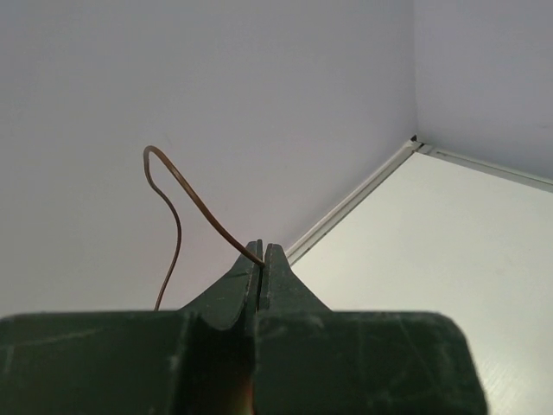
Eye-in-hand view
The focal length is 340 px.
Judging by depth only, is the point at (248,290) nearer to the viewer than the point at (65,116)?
yes
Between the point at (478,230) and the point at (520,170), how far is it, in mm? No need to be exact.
195 mm
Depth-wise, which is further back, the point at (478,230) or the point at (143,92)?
the point at (478,230)
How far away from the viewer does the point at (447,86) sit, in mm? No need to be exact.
686 mm
